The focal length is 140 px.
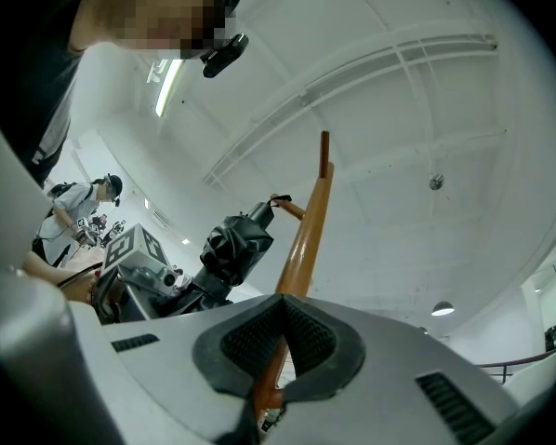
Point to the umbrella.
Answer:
(232,248)

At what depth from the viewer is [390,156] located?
1607 millimetres

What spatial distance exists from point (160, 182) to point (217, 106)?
7.122 feet

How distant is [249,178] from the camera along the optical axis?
2998mm

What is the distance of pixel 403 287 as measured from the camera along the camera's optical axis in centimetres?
320.8

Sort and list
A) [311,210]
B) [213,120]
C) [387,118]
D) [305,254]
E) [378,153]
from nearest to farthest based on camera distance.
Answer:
[305,254] → [311,210] → [387,118] → [378,153] → [213,120]

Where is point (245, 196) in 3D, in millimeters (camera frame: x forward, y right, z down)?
(3472, -811, -645)

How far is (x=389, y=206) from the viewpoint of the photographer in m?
2.140

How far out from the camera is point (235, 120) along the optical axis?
199.6cm

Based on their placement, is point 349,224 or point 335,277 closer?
point 349,224

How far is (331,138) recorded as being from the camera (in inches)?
71.71

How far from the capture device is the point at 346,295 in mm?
4517

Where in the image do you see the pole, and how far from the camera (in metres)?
(310, 222), 0.171 metres

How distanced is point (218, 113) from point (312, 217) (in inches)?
110.65

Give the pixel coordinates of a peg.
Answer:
(296, 209)

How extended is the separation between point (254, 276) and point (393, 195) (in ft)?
12.775

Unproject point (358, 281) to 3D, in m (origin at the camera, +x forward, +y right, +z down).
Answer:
(3.872, 2.542, 1.877)

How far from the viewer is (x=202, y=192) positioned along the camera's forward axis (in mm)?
3277

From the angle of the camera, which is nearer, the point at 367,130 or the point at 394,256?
the point at 367,130

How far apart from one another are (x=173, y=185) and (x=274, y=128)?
2.705 m
